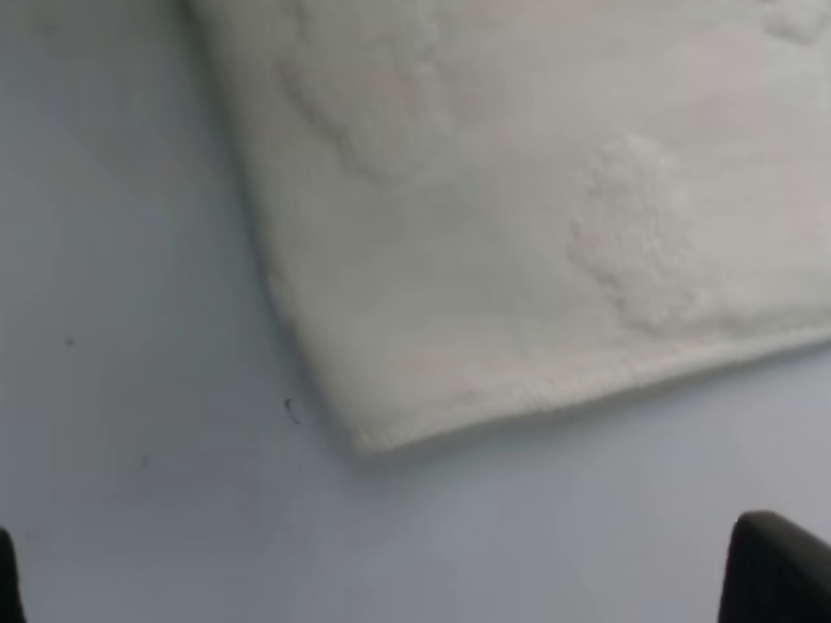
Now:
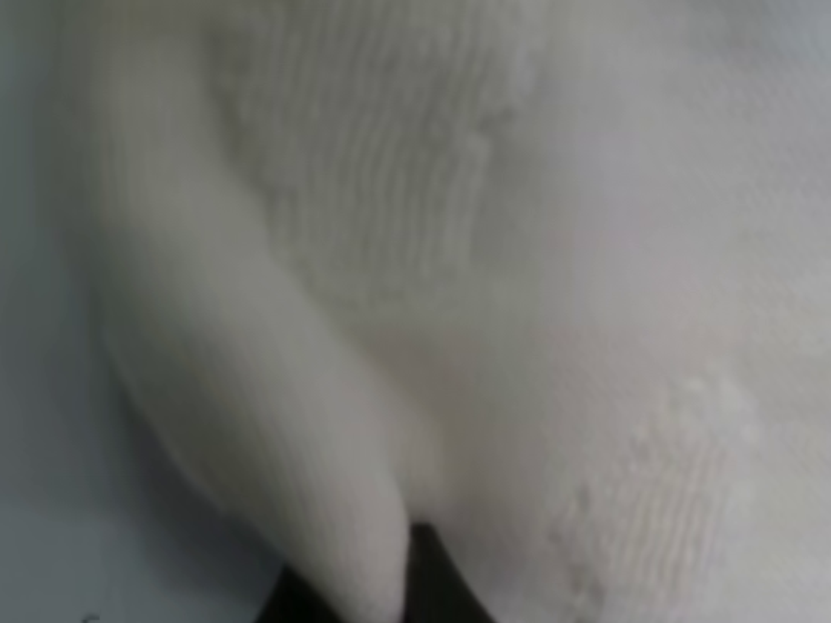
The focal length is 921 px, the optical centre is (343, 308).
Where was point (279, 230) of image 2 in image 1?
[297, 165]
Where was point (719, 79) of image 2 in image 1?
[501, 12]
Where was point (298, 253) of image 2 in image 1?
[309, 174]
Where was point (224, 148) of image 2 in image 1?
[258, 133]
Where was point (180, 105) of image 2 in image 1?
[232, 119]
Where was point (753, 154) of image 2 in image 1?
[536, 45]
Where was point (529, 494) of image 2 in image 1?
[471, 266]
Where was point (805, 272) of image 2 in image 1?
[591, 98]
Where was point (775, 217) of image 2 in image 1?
[561, 74]
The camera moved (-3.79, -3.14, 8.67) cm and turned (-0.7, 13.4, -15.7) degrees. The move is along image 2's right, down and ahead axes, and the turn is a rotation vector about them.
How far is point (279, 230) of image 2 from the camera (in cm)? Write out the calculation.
Match in image 1: (297, 165)
Lens distortion: small
Without the rotation = (297, 165) rotated by (0.7, -13.4, 15.7) degrees = (121, 111)
Shift in x = 121 - 279 = -158 px
Pixels from centre = 121 - 343 = -222 px
Depth = (focal length × move right - pixels from centre × move ahead) / shift = (921 × (-3.79) - (-222) × 8.67) / (-158) = (-3490.59 - (-1924.74)) / (-158) = -1565.85 / (-158) = 9.9 cm
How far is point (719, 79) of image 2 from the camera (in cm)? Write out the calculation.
Match in image 1: (501, 12)
Lens distortion: small
Without the rotation = (501, 12) rotated by (0.7, -13.4, 15.7) degrees = (361, 30)
Shift in x = 361 - 719 = -358 px
Pixels from centre = 361 - 343 = 18 px
Depth = (focal length × move right - pixels from centre × move ahead) / shift = (921 × (-3.79) - 18 × 8.67) / (-358) = (-3490.59 - 156.06) / (-358) = -3646.65 / (-358) = 10.2 cm
